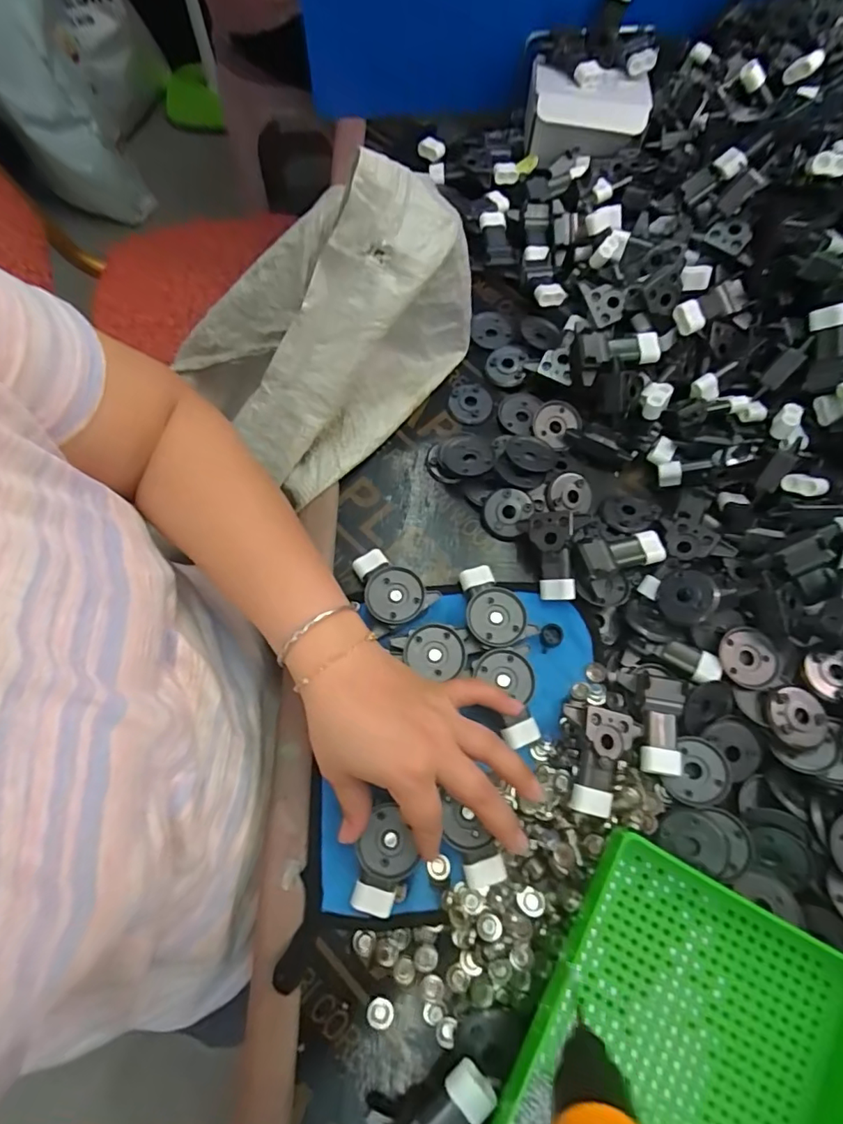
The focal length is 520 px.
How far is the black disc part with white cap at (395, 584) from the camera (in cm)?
39.5
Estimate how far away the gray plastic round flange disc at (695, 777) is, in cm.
35.2
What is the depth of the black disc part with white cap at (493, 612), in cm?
39.1
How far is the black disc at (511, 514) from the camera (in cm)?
41.7
